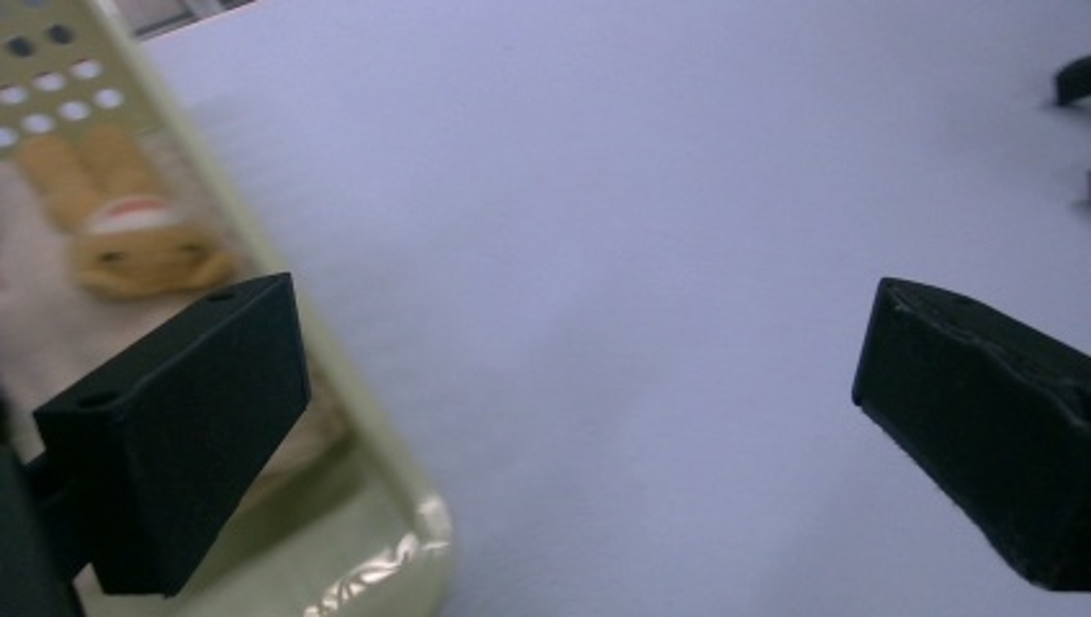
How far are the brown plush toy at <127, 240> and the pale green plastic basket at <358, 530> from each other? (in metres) 0.153m
